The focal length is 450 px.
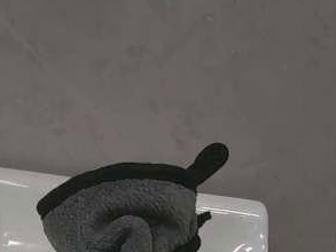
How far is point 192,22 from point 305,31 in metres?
0.085

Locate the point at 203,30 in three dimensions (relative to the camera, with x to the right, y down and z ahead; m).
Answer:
(0.025, -0.071, 0.348)

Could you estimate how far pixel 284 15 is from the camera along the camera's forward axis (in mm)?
348

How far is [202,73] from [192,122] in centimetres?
4.1

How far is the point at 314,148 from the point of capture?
0.388m

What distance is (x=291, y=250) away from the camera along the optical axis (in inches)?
16.64

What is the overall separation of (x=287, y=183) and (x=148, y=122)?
134 millimetres

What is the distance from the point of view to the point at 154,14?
342mm

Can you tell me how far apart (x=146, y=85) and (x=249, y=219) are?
13.7cm

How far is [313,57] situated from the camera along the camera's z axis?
36.1cm

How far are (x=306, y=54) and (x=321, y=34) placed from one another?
0.017 meters

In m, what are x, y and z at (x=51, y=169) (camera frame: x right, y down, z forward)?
(-0.102, 0.037, 0.379)

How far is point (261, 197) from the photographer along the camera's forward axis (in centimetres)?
40.1

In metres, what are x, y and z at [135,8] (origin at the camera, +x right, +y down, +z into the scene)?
(-0.025, -0.086, 0.339)

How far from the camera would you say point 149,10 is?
0.341 meters

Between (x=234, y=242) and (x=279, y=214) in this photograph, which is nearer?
(x=234, y=242)

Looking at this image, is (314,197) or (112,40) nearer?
(112,40)

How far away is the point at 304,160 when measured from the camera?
39.1 cm

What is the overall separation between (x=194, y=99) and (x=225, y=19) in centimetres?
6.4

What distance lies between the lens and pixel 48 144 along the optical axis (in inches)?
14.62
